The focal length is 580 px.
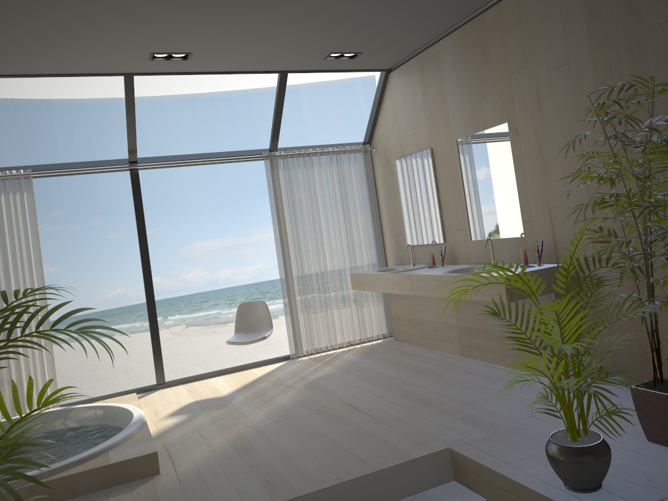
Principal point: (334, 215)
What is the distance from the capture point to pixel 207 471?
10.4 feet

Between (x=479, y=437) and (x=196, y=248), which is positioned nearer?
(x=479, y=437)

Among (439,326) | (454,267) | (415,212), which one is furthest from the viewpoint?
(415,212)

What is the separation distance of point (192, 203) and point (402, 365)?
11672mm

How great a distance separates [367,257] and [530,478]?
367cm

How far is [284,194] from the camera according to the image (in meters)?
5.84

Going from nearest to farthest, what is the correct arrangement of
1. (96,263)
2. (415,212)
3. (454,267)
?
(454,267), (415,212), (96,263)

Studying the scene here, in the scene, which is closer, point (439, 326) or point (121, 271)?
point (439, 326)

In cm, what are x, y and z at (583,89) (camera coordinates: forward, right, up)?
(365, 158, 80)

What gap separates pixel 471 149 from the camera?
4.75 meters

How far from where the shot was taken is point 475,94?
462 cm

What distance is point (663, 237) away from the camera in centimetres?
244

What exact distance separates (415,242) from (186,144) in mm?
11317

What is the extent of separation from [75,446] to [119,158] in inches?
483

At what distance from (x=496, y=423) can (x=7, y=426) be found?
138 inches

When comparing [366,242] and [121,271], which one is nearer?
[366,242]

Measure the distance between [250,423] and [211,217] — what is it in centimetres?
1221

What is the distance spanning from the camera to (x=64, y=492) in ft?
9.97

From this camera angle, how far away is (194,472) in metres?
3.18

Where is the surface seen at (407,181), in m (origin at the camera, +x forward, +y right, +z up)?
(5.69, 0.72, 0.34)

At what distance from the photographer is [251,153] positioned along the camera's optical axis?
5.85 m

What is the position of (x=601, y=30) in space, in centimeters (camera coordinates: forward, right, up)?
(348, 161, 112)

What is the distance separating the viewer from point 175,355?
599 inches
